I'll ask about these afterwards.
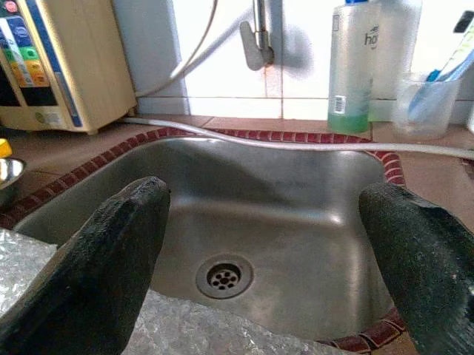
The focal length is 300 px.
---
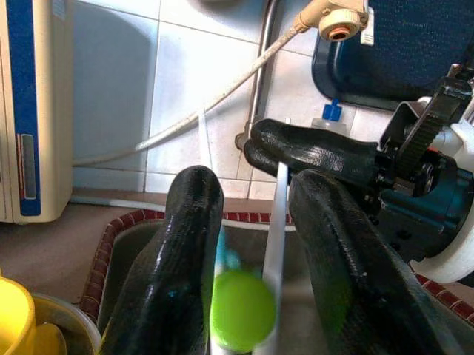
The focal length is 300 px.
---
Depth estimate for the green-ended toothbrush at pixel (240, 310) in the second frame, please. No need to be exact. 9 cm
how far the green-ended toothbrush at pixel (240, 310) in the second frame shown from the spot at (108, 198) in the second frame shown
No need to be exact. 39 cm
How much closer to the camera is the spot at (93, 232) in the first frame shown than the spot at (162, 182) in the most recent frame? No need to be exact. 45 cm
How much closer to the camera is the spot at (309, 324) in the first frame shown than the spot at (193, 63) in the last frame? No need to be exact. 12 cm
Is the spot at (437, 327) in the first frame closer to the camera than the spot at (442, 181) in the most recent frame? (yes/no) yes
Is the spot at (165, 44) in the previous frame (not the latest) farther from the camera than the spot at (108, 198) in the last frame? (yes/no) yes
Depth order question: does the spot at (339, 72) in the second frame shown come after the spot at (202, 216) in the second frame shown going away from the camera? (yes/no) yes
